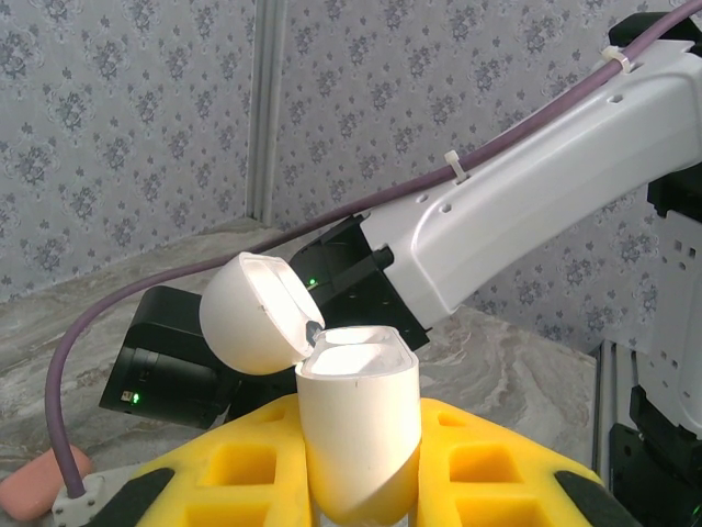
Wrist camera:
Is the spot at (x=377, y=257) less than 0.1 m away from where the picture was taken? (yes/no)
No
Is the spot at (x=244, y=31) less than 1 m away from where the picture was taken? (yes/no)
Yes
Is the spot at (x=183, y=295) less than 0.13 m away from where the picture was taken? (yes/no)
No
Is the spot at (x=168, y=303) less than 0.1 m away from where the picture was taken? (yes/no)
No
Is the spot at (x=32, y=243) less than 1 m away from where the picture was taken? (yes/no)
Yes
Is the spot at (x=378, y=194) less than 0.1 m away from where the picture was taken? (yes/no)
No
